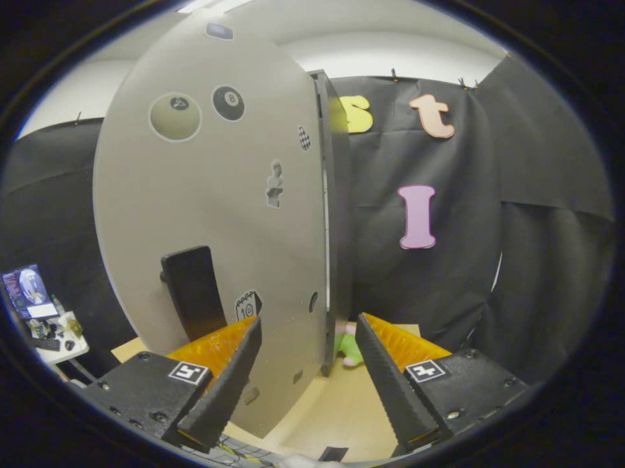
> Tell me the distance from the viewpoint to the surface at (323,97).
about 0.338 metres
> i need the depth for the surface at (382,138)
about 0.811 metres
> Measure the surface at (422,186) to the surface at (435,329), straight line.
about 0.836 metres
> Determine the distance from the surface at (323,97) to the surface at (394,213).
about 0.651 metres
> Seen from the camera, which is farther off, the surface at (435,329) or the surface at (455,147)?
the surface at (435,329)
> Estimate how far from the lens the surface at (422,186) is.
about 0.802 metres
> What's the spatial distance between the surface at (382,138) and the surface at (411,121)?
about 0.180 metres
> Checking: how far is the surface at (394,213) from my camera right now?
about 0.862 metres
